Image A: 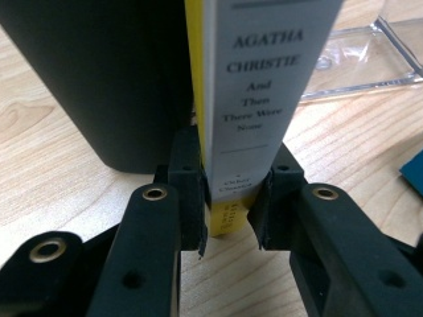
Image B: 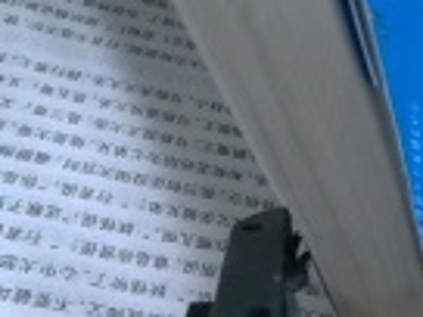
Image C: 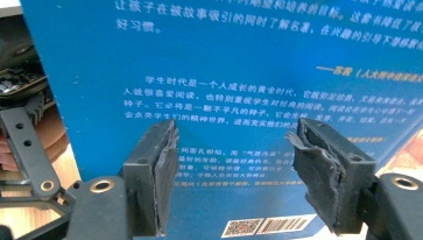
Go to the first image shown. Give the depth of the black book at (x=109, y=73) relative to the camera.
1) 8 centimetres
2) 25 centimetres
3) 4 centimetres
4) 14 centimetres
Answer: 1)
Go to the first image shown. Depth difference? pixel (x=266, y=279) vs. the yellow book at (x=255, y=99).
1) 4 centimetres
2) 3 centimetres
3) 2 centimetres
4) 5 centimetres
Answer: 4)
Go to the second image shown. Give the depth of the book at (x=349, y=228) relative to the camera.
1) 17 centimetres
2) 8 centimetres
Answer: 2)
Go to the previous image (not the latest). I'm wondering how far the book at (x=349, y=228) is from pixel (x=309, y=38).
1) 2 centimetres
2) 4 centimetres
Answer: 1)
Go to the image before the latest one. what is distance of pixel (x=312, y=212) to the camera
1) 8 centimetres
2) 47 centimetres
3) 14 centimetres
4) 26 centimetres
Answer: 1)
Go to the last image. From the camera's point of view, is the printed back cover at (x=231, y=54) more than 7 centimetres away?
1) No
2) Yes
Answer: 2)
